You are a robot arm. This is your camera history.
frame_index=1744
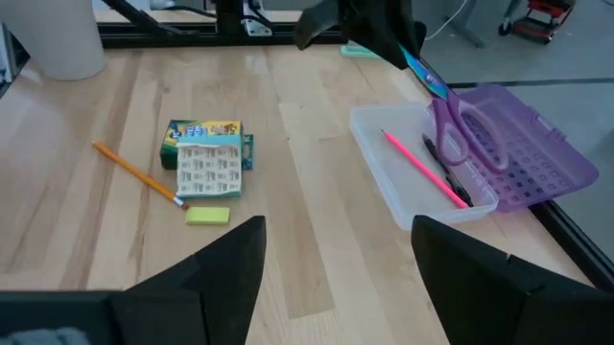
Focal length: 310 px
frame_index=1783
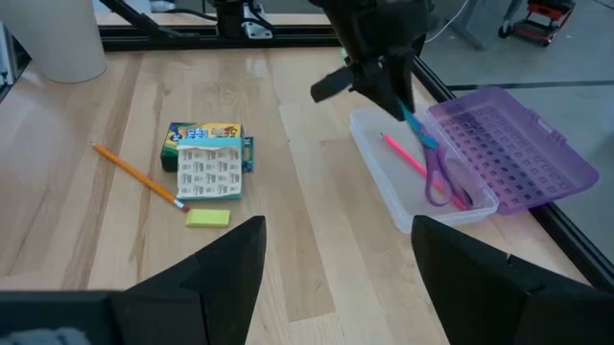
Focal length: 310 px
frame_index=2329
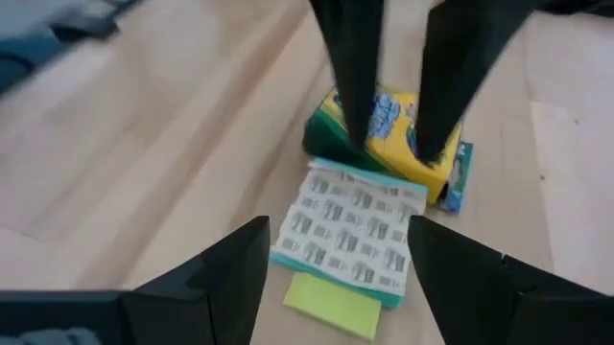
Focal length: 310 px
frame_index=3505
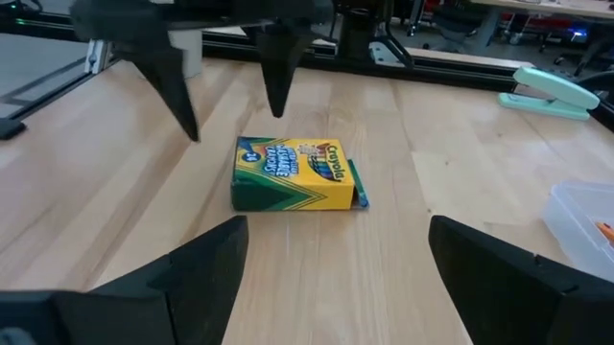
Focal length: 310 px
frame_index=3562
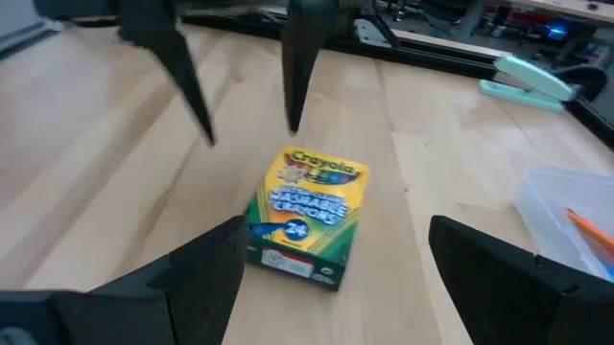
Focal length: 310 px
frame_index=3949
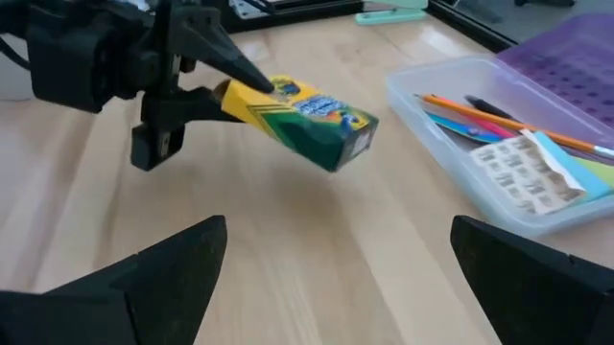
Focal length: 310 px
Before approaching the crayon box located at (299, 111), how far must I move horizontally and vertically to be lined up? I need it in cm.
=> 1.7 centimeters to the left; 2.1 centimeters up
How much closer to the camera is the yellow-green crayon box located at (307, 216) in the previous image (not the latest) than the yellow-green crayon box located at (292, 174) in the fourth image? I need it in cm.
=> 5.3 centimeters
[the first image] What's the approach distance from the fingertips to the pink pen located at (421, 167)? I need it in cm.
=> 32.0 centimeters
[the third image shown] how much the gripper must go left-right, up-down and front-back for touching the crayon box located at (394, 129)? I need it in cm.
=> 4.6 centimeters to the right; 1.1 centimeters up; 10.8 centimeters forward
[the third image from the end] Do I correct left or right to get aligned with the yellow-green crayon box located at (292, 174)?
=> left
